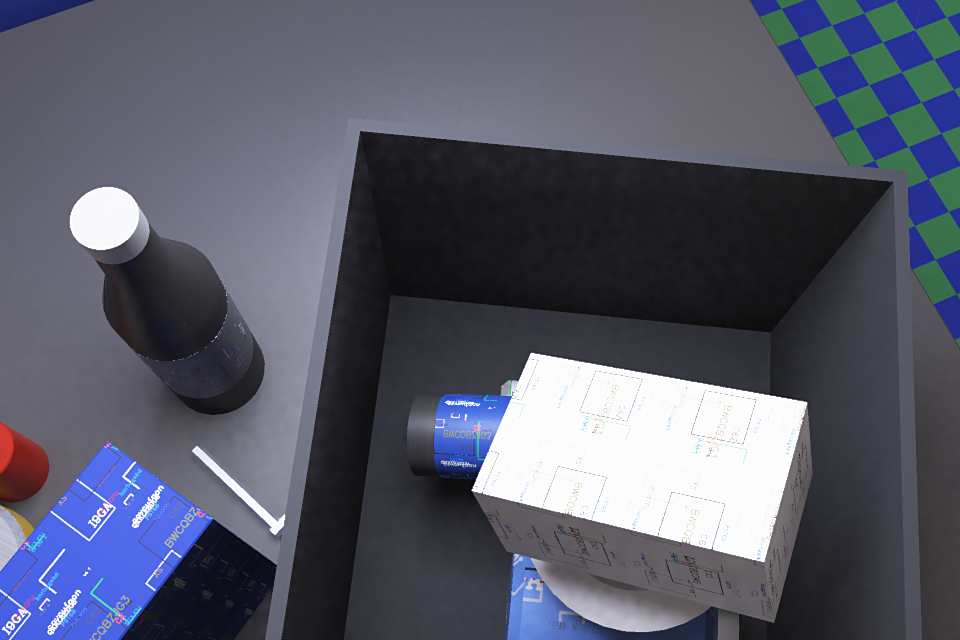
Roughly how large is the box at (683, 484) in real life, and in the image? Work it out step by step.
True span ≈ 13.6 cm
Edge pixels: (495, 436), (801, 515)
Span in the image = sqrt((801 - 495)^2 + (515 - 436)^2) = 316 px
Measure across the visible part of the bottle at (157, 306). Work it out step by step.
True span ≈ 5.8 cm
Edge pixels: (123, 338), (207, 260)
Span in the image = sqrt((207 - 123)^2 + (338 - 260)^2) = 115 px
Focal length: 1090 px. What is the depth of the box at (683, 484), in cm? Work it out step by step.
Depth = focal length * true span / span in the image = 1090 * 13.6 / 316 = 46.9 cm
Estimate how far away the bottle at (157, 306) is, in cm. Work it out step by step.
Depth = focal length * true span / span in the image = 1090 * 5.8 / 115 = 55.0 cm
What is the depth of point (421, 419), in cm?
59.8
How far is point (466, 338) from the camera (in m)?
0.705
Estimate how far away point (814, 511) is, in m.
0.575
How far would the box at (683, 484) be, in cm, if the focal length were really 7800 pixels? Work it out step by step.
Depth = focal length * true span / span in the image = 7800 * 13.6 / 316 = 335.7 cm
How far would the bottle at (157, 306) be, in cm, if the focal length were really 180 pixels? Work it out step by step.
Depth = focal length * true span / span in the image = 180 * 5.8 / 115 = 9.1 cm
